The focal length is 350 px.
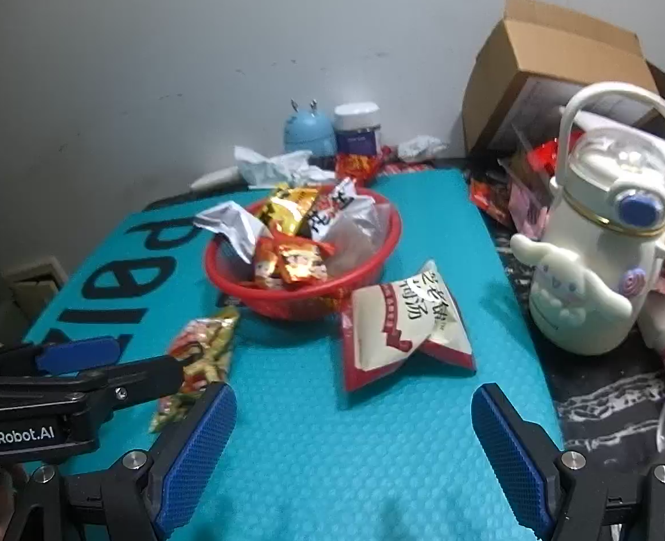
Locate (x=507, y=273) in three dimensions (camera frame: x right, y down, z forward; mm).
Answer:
(173, 1, 321)

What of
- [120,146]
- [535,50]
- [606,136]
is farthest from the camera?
[120,146]

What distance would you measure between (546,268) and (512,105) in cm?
27.4

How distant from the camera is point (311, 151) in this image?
51.4 centimetres

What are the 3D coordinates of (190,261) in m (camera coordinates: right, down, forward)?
(-0.179, -0.013, 0.418)

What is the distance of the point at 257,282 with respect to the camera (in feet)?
0.94

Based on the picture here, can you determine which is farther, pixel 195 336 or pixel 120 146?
pixel 120 146

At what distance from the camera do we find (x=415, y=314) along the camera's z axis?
21.5 centimetres

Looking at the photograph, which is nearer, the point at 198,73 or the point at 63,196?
the point at 198,73

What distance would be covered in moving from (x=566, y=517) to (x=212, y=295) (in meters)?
0.36

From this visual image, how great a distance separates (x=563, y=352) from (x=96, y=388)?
30.1 cm

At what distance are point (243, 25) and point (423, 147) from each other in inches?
14.11

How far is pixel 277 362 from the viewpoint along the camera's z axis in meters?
0.27

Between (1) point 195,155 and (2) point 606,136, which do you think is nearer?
(2) point 606,136

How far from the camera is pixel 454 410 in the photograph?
207 mm

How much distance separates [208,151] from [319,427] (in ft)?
1.80

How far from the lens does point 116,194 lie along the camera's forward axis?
2.169 feet

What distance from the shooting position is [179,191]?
2.148ft

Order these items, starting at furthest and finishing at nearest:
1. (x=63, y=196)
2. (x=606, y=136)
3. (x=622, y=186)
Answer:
(x=63, y=196), (x=606, y=136), (x=622, y=186)

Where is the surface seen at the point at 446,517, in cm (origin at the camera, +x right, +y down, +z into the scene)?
(6.2, 13.8, 15.5)

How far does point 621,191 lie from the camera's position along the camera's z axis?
5.51 inches

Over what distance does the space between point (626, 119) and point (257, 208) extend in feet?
1.62

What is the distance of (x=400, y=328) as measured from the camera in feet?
0.70
